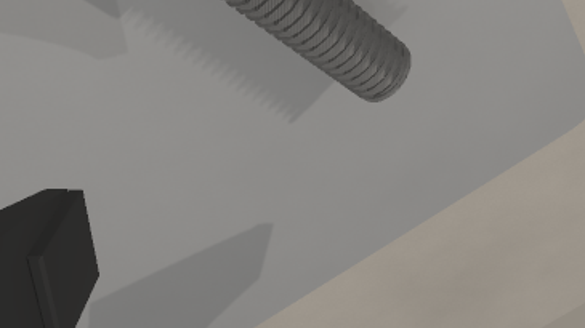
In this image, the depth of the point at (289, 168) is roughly 18.5 cm.
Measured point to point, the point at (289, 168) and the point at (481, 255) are 9.0 cm apart.
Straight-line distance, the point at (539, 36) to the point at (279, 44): 7.0 cm.
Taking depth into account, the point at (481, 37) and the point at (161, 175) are 8.8 cm apart.
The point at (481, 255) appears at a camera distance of 23.7 cm.
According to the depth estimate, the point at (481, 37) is 16.9 cm from the camera.
